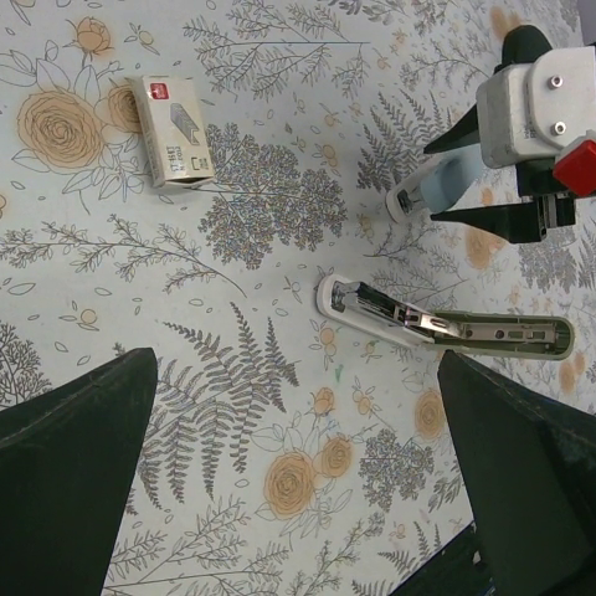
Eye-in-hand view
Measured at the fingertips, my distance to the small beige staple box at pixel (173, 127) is 16.6 cm.
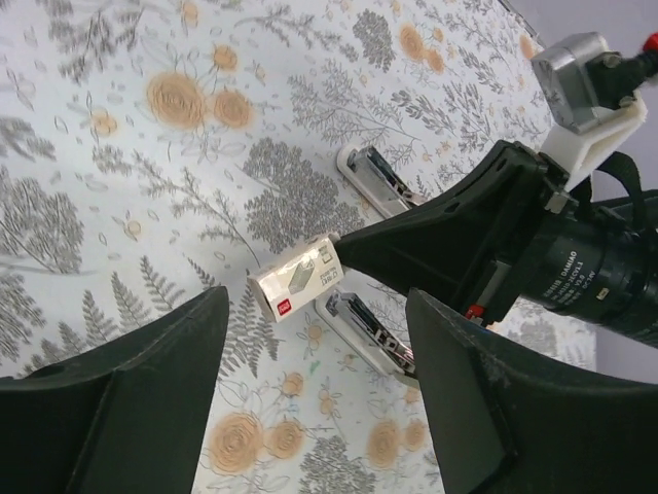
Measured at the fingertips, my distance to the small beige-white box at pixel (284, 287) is 8.4 cm.
